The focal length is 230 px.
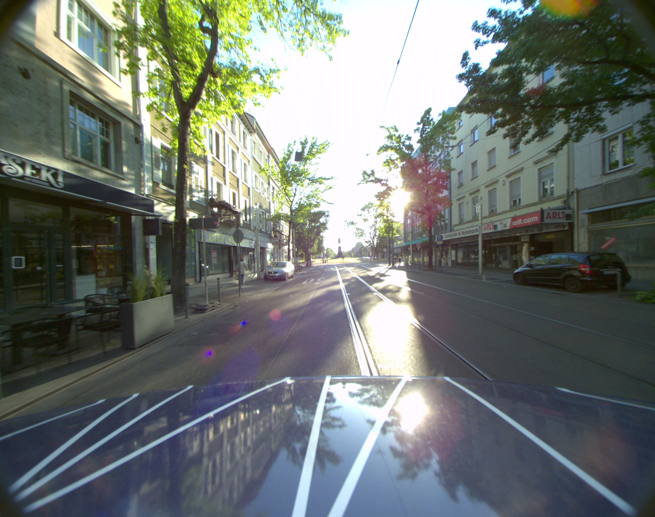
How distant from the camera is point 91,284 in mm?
8512

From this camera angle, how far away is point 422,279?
1655 centimetres

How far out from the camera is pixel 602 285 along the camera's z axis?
855 cm

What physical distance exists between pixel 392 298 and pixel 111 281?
11.8 m

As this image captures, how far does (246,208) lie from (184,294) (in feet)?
62.3

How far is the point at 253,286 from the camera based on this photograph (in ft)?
47.0

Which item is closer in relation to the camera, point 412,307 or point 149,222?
point 412,307

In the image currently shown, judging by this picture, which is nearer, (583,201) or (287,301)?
(287,301)

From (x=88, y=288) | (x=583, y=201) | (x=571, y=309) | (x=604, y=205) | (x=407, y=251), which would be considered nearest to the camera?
(x=571, y=309)

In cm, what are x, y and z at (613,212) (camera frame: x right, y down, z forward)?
(1614, -276, 1304)

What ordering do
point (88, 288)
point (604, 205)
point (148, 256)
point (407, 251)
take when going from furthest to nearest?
1. point (407, 251)
2. point (604, 205)
3. point (148, 256)
4. point (88, 288)

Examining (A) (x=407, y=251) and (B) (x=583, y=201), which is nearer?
(B) (x=583, y=201)

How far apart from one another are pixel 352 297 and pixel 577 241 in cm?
1425

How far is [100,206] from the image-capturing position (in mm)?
7371

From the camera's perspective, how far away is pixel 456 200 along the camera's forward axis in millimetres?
26823

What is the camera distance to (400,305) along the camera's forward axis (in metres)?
7.98

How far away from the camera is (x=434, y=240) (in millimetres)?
28486

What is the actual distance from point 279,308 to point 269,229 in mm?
25378

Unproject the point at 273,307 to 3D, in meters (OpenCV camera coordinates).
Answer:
(-2.00, 1.67, 8.31)

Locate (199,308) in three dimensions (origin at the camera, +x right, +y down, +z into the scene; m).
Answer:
(-4.58, 1.69, 8.13)

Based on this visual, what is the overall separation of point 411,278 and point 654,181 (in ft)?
38.5

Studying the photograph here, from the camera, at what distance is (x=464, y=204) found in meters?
25.5

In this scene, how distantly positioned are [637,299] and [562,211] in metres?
9.62
